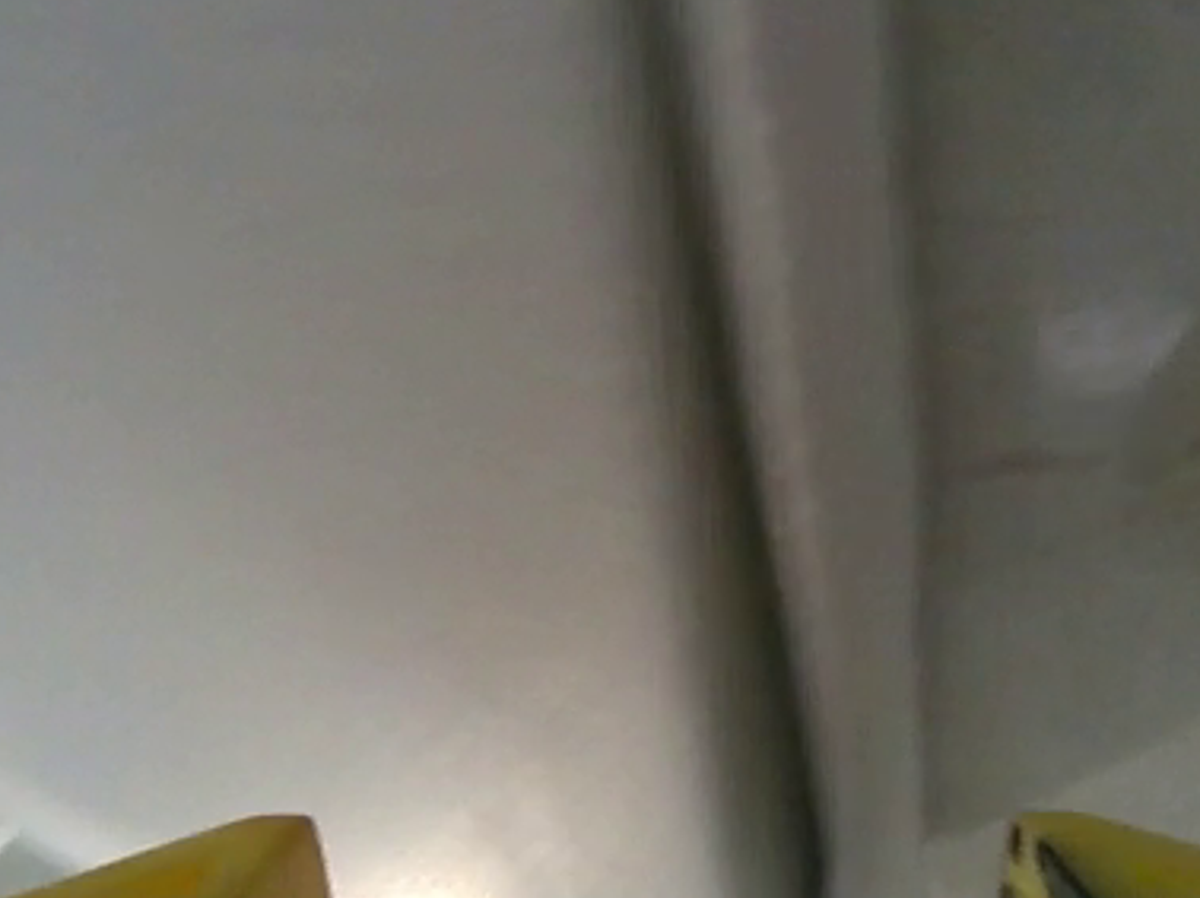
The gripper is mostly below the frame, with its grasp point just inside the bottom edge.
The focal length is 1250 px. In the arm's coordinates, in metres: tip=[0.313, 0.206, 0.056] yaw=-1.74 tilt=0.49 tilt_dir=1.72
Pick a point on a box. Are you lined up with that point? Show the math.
Box: at (798, 442)
Going straight down, the gripper lands at: (820, 594)
Error right in the picture ≈ -0.003 m
Error up in the picture ≈ 0.018 m
Picture right, in the arm's axes = (cos(yaw), sin(yaw)) = (cos(-1.74), sin(-1.74)) = (-0.168, -0.986)
Picture up, in the arm's axes = (-sin(yaw), cos(yaw)) = (0.986, -0.168)
Move = error right × picture right + error up × picture up = -0.003 × (-0.168, -0.986) + 0.018 × (0.986, -0.168) = (0.018, 0.000) m
New position = tip + move = (0.313, 0.206) + (0.018, 0.000) = (0.331, 0.206) m
Length of the move = √(0.018² + 0.000²) = 0.018 m
Lined up (within 0.02 m)? 0.018 < 0.02, so yes
